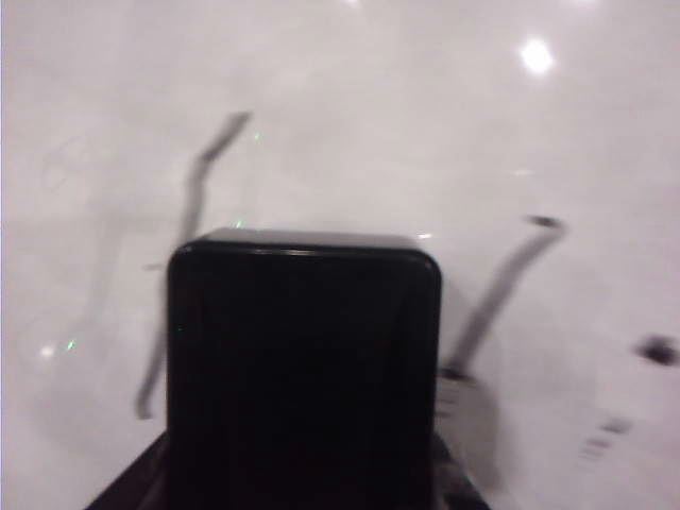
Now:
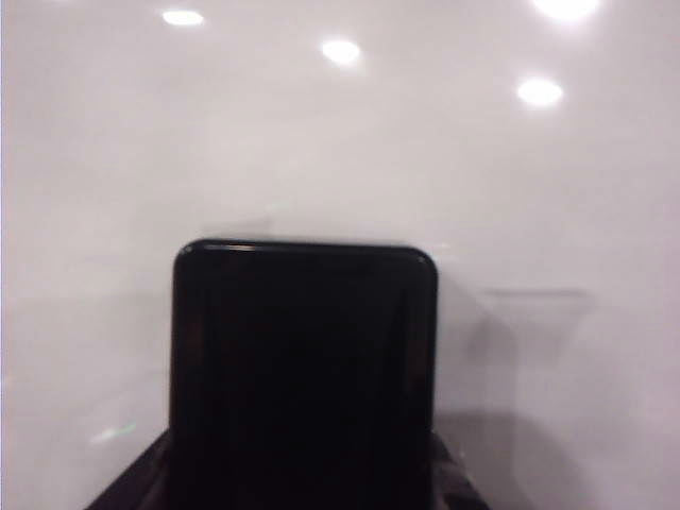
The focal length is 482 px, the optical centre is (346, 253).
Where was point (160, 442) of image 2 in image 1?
on the gripper
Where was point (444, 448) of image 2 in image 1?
on the gripper
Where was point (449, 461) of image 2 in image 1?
on the gripper
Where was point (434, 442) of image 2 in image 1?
on the gripper
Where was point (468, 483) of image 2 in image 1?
on the gripper
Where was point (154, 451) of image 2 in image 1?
on the gripper
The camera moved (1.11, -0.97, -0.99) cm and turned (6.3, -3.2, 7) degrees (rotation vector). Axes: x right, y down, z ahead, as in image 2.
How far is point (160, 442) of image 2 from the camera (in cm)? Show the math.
Match in image 1: it moves with the camera, so can't triangulate
Depth by eye ≈ 9.0 cm
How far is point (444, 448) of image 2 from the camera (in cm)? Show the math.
Match in image 1: it moves with the camera, so can't triangulate
Depth by eye ≈ 9.4 cm
